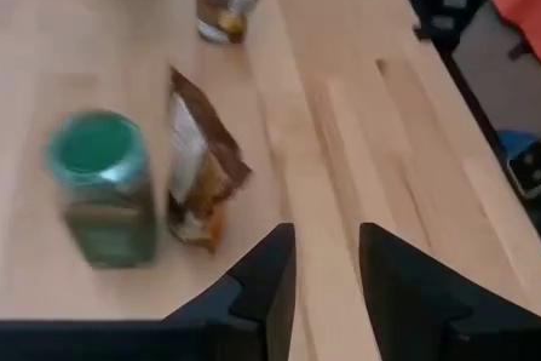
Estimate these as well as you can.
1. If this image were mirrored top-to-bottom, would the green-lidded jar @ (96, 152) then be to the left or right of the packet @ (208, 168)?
left
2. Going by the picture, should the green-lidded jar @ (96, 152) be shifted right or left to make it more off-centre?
left
